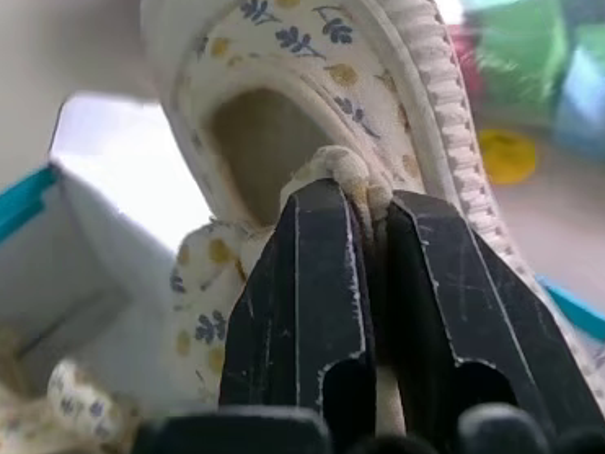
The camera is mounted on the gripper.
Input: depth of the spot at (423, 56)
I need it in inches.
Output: 4.3 inches
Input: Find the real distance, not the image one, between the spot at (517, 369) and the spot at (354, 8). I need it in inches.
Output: 2.8 inches
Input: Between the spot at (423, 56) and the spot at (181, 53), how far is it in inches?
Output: 2.3 inches
